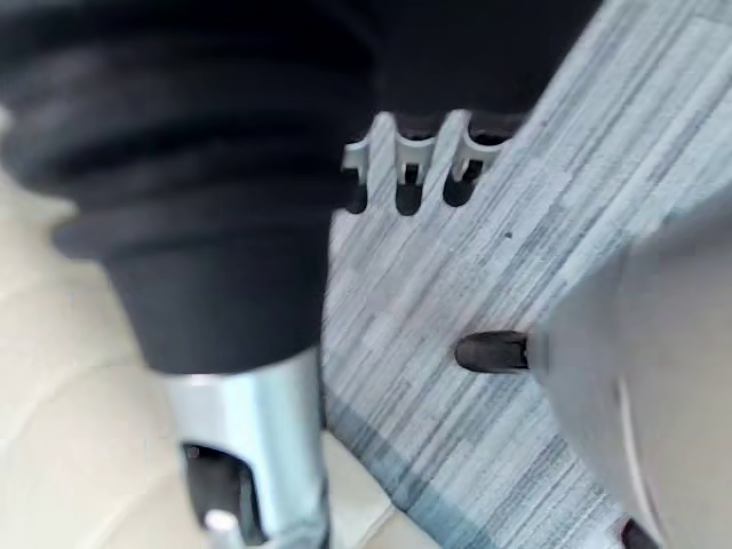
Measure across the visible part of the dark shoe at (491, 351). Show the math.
Physical size ~ 6.0 cm
Endpoints: (491, 332), (491, 372)
Size in the image = 372 - 332 = 40 px
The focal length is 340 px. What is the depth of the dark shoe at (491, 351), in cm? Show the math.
Distance from the camera = focal length * physical size / size in the image = 340 * 6.0 / 40 = 51.0 cm
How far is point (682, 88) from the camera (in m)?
0.47
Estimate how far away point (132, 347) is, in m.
0.49
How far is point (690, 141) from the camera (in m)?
0.46
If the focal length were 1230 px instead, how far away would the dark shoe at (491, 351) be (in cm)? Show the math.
Distance from the camera = focal length * physical size / size in the image = 1230 * 6.0 / 40 = 184.5 cm
